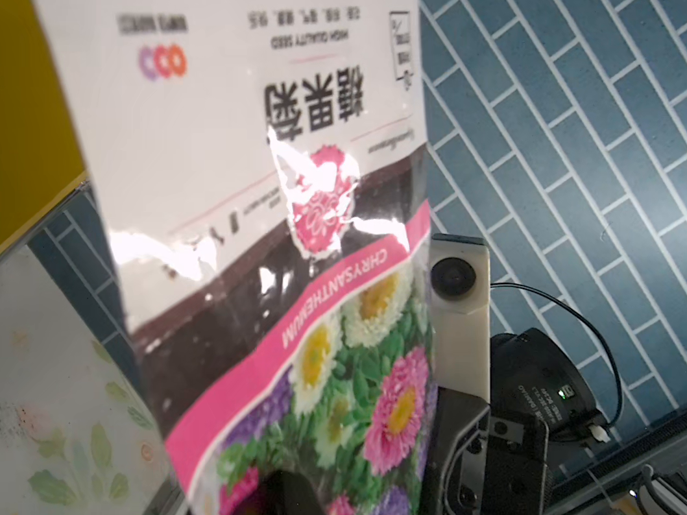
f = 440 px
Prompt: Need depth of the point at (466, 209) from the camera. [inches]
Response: 24.7 in

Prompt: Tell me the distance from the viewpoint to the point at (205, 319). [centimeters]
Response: 6.7 cm

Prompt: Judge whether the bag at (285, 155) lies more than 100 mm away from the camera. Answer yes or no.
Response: no

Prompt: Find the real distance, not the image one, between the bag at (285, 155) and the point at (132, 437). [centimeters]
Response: 54.7 cm

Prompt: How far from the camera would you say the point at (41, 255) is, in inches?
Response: 22.2 in

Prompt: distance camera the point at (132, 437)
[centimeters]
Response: 51.1 cm

